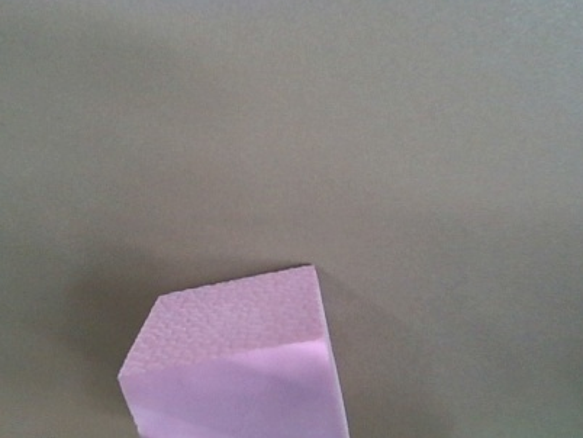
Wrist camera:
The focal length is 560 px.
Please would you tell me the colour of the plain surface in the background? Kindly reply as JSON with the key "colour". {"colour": "greyish brown"}
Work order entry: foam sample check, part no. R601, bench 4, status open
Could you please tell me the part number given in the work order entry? R601
between point (295, 23) and the pink block at pixel (242, 428) which is further from camera point (295, 23)
i need the depth for point (176, 7) approx. 18.0 centimeters
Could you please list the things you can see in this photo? A block on a plain surface
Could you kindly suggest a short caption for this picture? Pink block on a plain surface
